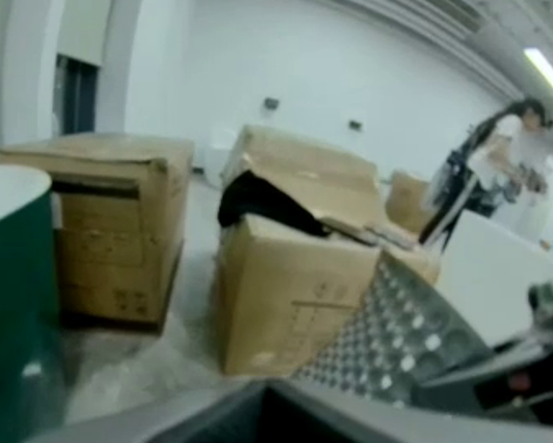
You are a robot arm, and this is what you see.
Query: For point (x=72, y=159) and point (x=314, y=62), whose distance to the camera is larger?
Result: point (x=314, y=62)
Query: For point (x=473, y=293) and point (x=94, y=270), whose distance to the camera is larger?
Result: point (x=473, y=293)
Query: For point (x=77, y=108) and point (x=350, y=242), whose distance to the camera is larger?
Result: point (x=77, y=108)
Query: Depth estimate for point (x=364, y=133), please. I need it in millimeters. Roughly is fine. Just the number.
Result: 3164
Query: Measure the straight-line distance from point (x=77, y=108) to point (x=473, y=293). I need it in millimeters. Roughly is fine. Just the number.
Result: 2757
Query: How far apart, point to point, are point (x=94, y=270) and point (x=364, y=133) (millimeters)? Roughly is fine. Just the number.
Result: 3354
